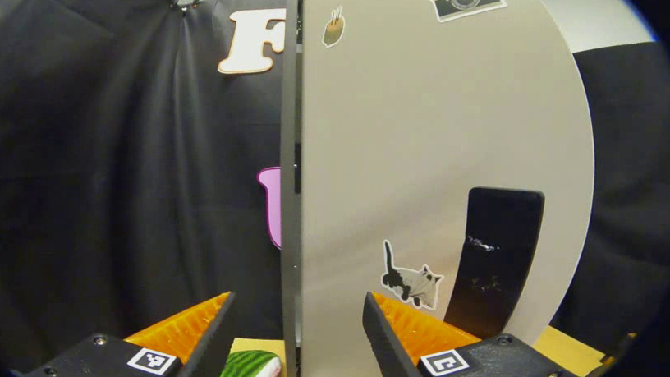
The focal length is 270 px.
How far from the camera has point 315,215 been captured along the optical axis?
0.26 m

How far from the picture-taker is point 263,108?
0.74 m

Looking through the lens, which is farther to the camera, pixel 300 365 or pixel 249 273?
pixel 249 273

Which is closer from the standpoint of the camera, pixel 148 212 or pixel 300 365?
pixel 300 365

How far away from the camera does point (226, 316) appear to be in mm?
107

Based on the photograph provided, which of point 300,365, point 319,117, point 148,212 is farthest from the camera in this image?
point 148,212

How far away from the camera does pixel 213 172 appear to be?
2.430 feet

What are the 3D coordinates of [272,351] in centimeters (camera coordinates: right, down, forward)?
(-16.0, 52.8, 59.7)

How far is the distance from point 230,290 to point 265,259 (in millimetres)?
179

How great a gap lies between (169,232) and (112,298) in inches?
11.99

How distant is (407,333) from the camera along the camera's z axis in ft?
0.32

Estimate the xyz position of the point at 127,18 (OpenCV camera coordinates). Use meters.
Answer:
(-0.544, -0.531, 0.389)

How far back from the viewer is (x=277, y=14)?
2.367 feet

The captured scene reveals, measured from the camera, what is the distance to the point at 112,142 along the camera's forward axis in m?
0.45

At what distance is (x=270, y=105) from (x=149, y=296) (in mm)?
738

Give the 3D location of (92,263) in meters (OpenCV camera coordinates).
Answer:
(-0.494, 0.186, 0.347)

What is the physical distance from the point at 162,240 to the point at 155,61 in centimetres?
64.4

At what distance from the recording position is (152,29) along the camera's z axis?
1.735 ft

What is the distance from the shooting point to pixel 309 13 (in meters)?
0.25

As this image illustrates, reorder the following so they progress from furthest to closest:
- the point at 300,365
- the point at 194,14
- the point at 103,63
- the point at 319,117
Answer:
the point at 194,14 > the point at 103,63 > the point at 300,365 > the point at 319,117

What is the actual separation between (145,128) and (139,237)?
0.36 m

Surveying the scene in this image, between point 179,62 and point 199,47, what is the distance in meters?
0.09

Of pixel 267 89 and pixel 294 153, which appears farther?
pixel 267 89
